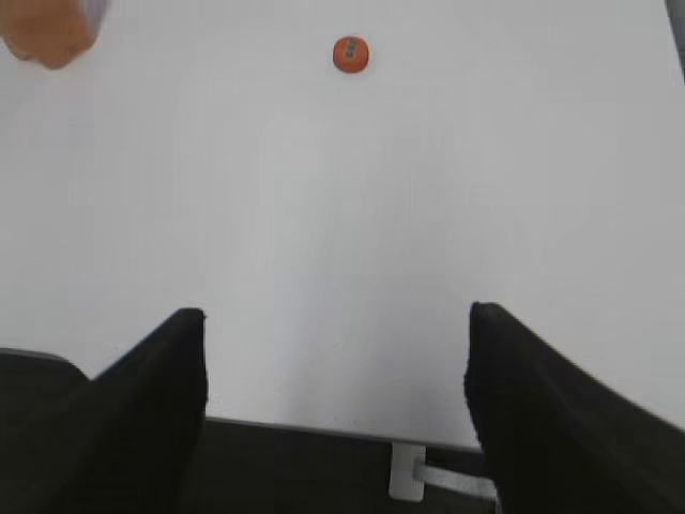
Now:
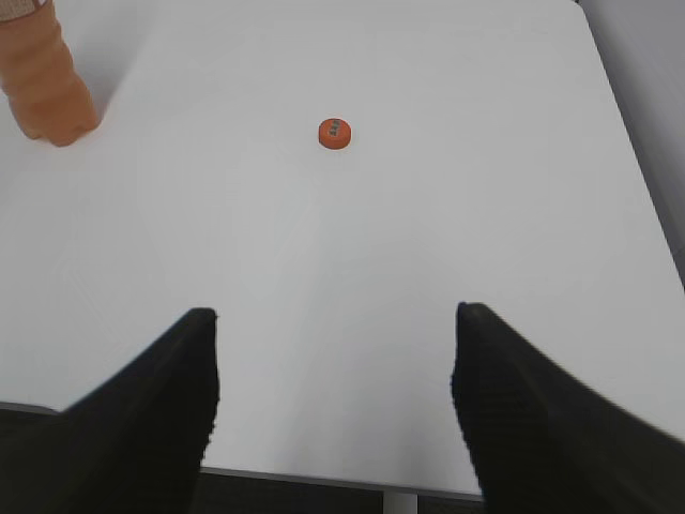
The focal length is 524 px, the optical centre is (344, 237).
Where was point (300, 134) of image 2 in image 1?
[312, 56]
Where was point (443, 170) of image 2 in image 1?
[470, 100]
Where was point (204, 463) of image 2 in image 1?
[208, 410]
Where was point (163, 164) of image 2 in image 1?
[163, 90]
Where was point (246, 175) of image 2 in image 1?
[253, 103]
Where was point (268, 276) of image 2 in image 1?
[275, 217]
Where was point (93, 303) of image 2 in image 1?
[92, 242]
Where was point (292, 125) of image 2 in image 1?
[304, 46]
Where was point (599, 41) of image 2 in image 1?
out of view
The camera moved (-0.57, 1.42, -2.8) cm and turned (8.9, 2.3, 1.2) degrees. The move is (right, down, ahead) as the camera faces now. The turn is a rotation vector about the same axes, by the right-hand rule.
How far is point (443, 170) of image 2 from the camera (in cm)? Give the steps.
Match in image 1: (470, 100)
Lens distortion: small
Corrected for the turn = (470, 100) rotated by (-8.9, -2.3, -1.2) degrees = (443, 183)
Disparity in y = 183 - 170 = 13 px
Pixels from centre = 183 - 237 = -54 px
Depth = (focal length · move down - pixels from centre · move ahead) / disparity = (524 · 1.42 - (-54) · (-2.8)) / 13 = (744.08 - 151.2) / 13 = 592.88 / 13 = 45.6 cm
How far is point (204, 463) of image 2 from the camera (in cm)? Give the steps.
Match in image 1: (208, 410)
Lens distortion: small
Corrected for the turn = (208, 410) rotated by (-8.9, -2.3, -1.2) degrees = (180, 512)
Disparity in y = 512 - 463 = 49 px
Pixels from centre = 512 - 237 = 275 px
Depth = (focal length · move down - pixels from centre · move ahead) / disparity = (524 · 1.42 - 275 · (-2.8)) / 49 = (744.08 - (-770)) / 49 = 1514.08 / 49 = 30.9 cm
